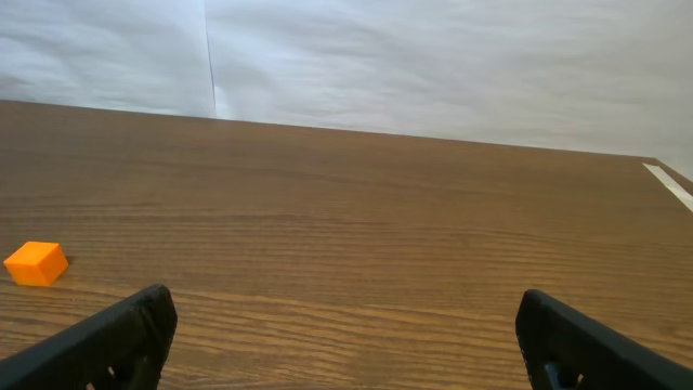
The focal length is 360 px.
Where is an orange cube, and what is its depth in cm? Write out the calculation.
Location: (35, 263)
Edge pixels: (23, 246), (52, 282)
Span in the image = √((52 - 23)² + (282 - 246)²) = 46 px
True span ≈ 3.9 cm
Distance = focal length · true span / span in the image = 360 · 3.9 / 46 = 30.5 cm
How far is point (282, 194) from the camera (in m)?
0.451
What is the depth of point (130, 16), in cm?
54.2
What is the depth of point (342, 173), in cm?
50.6
